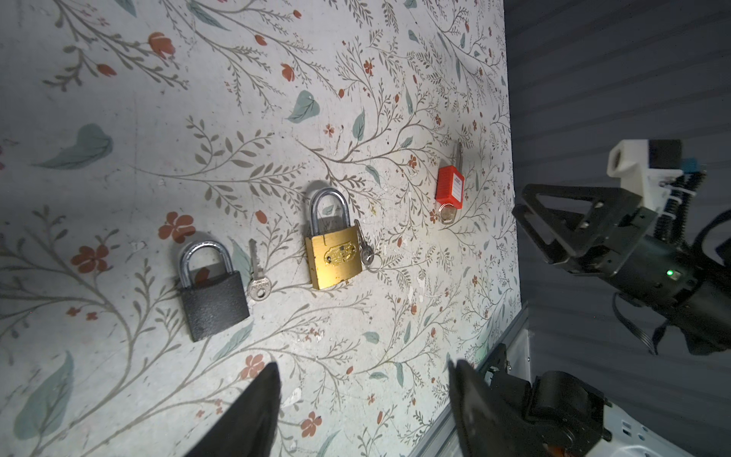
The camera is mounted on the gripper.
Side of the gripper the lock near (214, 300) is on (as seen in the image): left
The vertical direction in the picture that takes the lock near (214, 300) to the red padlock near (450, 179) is up.
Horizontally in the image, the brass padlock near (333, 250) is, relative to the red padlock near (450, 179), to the left.
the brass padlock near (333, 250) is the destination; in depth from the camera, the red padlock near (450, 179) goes closer
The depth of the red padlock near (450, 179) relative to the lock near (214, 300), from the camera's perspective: farther.
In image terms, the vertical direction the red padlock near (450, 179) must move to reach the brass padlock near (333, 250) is down.
